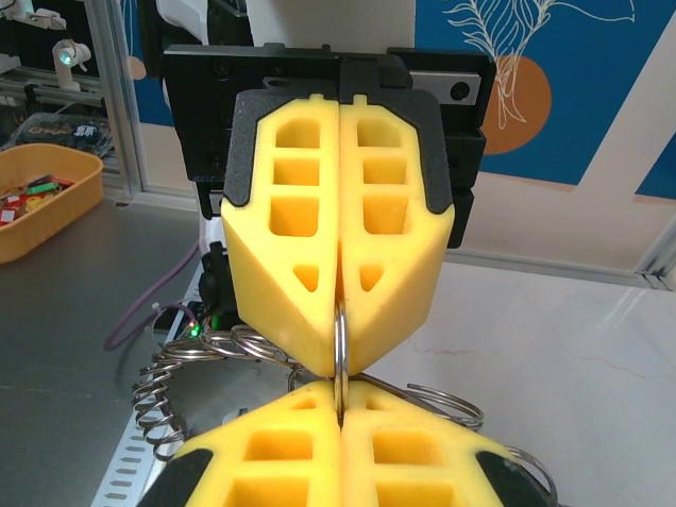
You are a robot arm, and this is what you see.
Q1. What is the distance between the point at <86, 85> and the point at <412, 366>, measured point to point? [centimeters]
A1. 104

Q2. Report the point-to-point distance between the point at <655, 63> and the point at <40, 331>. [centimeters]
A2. 91

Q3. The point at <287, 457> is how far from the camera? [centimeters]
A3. 7

